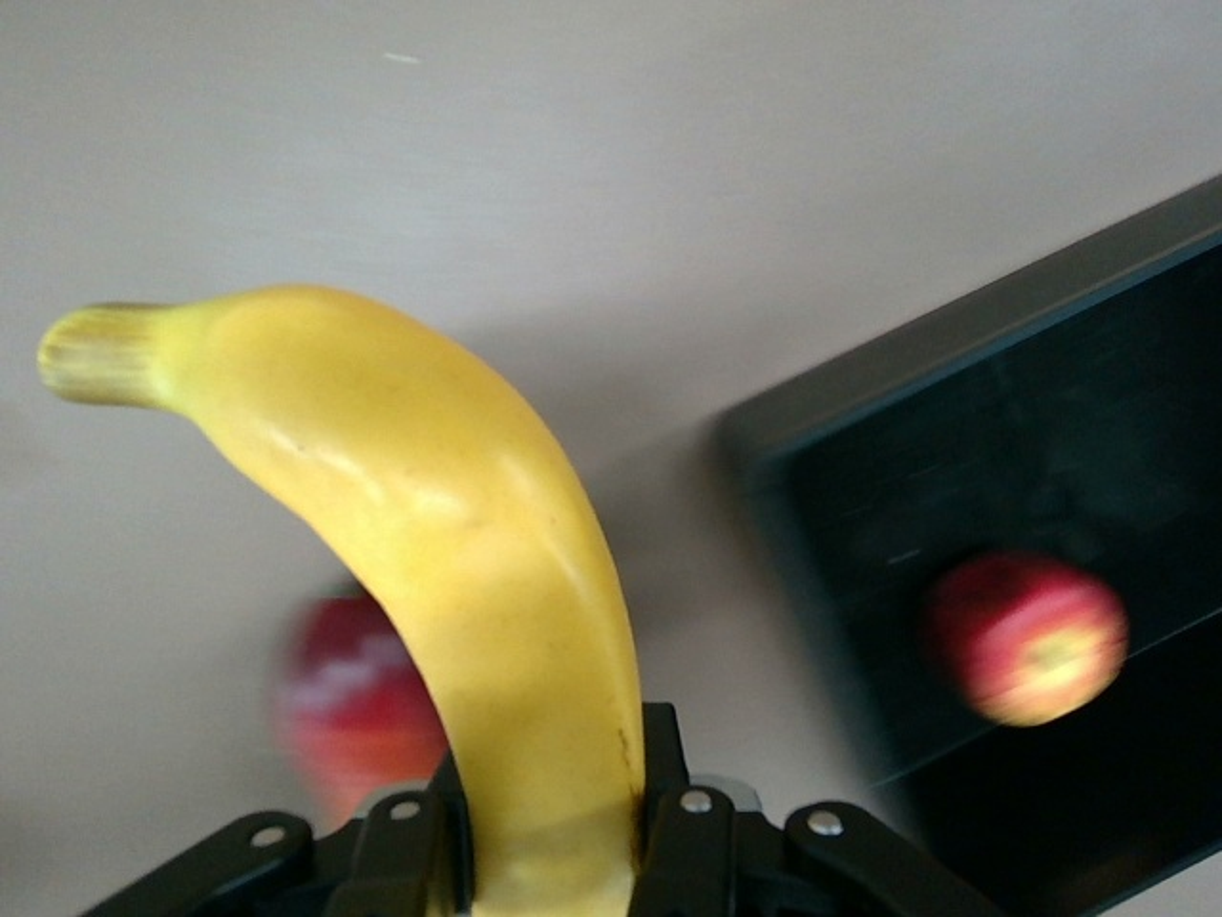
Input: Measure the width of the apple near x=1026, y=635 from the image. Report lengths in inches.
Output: 2.9
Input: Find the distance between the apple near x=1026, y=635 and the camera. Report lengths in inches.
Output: 12.2
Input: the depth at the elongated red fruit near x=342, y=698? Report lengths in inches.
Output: 10.9
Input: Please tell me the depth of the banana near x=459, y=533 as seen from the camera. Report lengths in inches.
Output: 4.7
